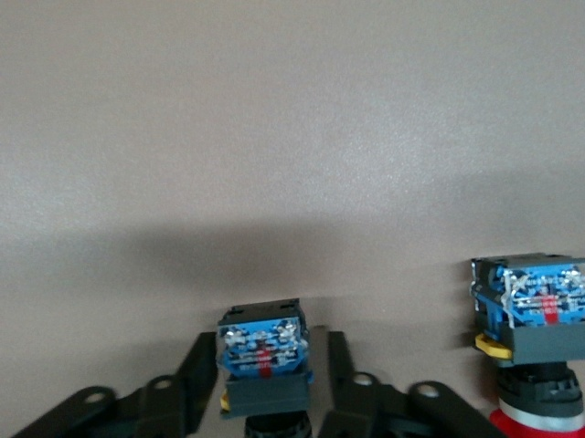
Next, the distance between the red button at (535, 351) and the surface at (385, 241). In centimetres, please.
around 7 centimetres
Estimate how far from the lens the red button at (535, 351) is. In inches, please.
around 5 inches
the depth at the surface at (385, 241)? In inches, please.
around 6 inches
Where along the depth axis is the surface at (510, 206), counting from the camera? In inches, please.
around 6 inches
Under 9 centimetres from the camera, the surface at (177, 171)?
no
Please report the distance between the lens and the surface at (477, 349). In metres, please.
around 0.16 metres
